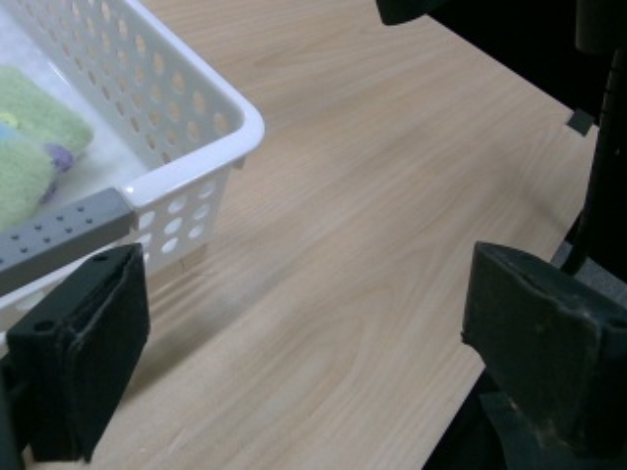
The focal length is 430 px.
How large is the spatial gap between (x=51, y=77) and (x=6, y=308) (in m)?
0.184

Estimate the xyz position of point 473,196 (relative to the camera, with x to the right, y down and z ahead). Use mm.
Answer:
(115, -28, 320)

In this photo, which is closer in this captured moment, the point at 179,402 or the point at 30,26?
the point at 179,402

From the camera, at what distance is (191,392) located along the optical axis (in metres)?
0.172

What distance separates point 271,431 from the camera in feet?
0.570

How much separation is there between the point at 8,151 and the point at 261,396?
146mm

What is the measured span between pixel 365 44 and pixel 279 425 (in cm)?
36.9

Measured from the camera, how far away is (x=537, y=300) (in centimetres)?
7.4

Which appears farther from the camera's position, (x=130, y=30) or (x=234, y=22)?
(x=234, y=22)

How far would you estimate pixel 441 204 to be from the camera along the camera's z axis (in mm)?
302

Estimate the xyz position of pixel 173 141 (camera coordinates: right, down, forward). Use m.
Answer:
(-0.069, -0.046, 0.204)

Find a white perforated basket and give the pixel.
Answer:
(192, 89)

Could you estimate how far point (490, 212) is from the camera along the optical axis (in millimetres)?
314

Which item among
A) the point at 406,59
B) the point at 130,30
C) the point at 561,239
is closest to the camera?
the point at 130,30

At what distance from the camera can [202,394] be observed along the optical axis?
173mm

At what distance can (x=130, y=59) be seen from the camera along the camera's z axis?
0.198 metres

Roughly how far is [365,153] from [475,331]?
0.234 m

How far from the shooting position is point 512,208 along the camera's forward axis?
0.326 m
